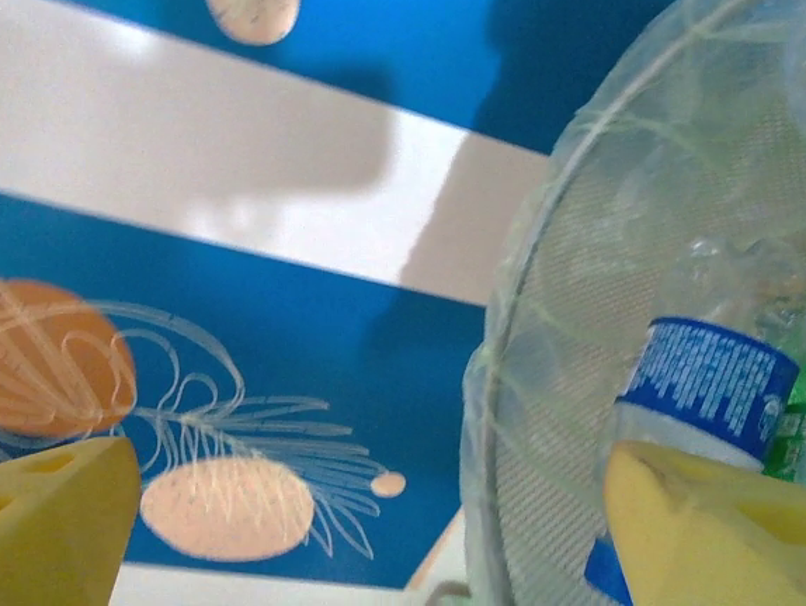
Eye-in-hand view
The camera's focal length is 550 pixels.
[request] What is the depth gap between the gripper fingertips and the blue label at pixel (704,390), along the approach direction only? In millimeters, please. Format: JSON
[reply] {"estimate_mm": 97}
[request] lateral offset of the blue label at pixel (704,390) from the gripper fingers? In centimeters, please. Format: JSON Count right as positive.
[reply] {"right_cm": 12.7}
